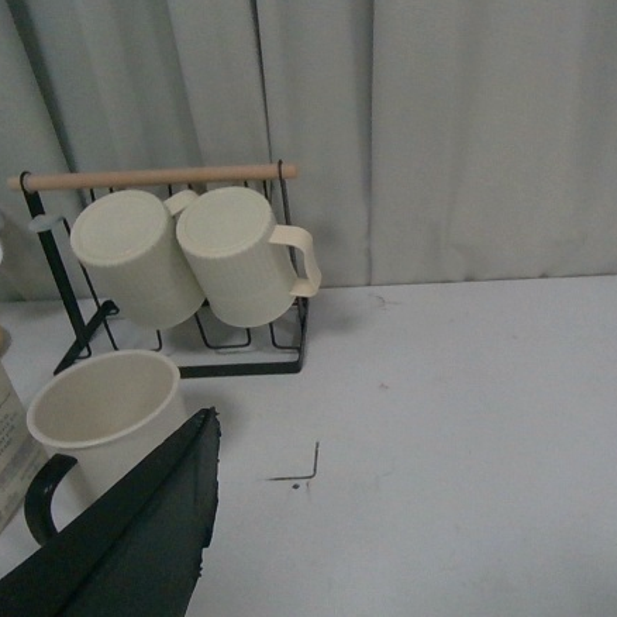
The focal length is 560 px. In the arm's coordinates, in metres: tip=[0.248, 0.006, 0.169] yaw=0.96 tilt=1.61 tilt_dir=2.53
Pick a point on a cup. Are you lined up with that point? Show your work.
Cup: at (104, 413)
Where the gripper would land if lowered straight down: below the picture
Error right in the picture ≈ -0.217 m
Error up in the picture ≈ 0.241 m
Picture right, in the arm's axes = (cos(yaw), sin(yaw)) = (cos(0.96), sin(0.96)) = (0.574, 0.819)
Picture up, in the arm's axes = (-sin(yaw), cos(yaw)) = (-0.819, 0.574)
Move = error right × picture right + error up × picture up = -0.217 × (0.574, 0.819) + 0.241 × (-0.819, 0.574) = (-0.322, -0.039) m
Goal = tip + move = (0.248, 0.006) + (-0.322, -0.039) = (-0.074, -0.033) m
Length of the move = √((-0.322)² + (-0.039)²) = 0.324 m
Lined up (within 0.02 m)? 0.324 ≥ 0.02, so no
